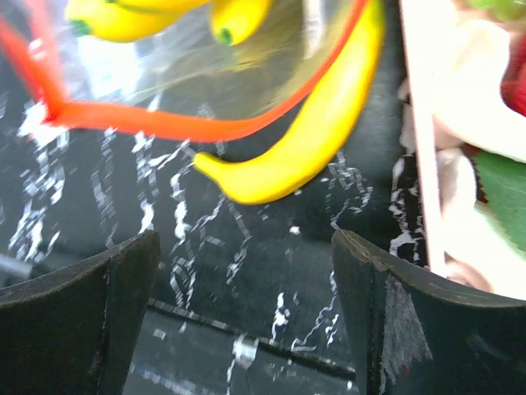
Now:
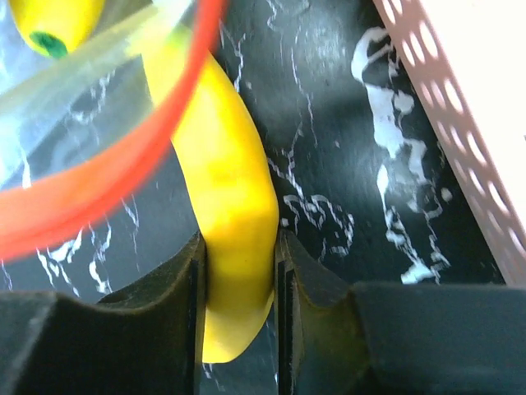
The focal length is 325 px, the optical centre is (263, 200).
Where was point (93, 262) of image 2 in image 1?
[178, 173]
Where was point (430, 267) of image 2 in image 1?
[413, 238]
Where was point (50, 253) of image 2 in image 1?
[150, 158]
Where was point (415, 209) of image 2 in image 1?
[413, 193]
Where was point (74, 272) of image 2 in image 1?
[161, 177]
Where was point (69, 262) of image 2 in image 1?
[161, 168]
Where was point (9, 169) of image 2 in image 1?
[146, 92]
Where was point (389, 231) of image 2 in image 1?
[392, 204]
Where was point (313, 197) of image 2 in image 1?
[349, 167]
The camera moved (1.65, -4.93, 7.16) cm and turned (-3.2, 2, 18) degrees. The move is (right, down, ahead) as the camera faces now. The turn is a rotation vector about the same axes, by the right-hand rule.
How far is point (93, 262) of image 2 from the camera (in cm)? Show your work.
Same point in image 1: (178, 173)
Lens distortion: small
With the camera's turn undone = (178, 173) rotated by (3.2, -2, -18) degrees = (158, 184)
Shift in y = 184 - 262 = -78 px
Pixels from centre = 184 - 200 = -16 px
Depth = (focal length · move down - pixels from centre · move ahead) / shift = (325 · (-4.93) - (-16) · 7.16) / (-78) = (-1602.25 - (-114.56)) / (-78) = -1487.69 / (-78) = 19.1 cm
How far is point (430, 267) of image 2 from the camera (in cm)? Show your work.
Same point in image 1: (413, 238)
Lens distortion: small
With the camera's turn undone = (413, 238) rotated by (3.2, -2, -18) degrees = (401, 174)
Shift in y = 174 - 267 = -93 px
Pixels from centre = 174 - 200 = -26 px
Depth = (focal length · move down - pixels from centre · move ahead) / shift = (325 · (-4.93) - (-26) · 7.16) / (-93) = (-1602.25 - (-186.16)) / (-93) = -1416.09 / (-93) = 15.2 cm
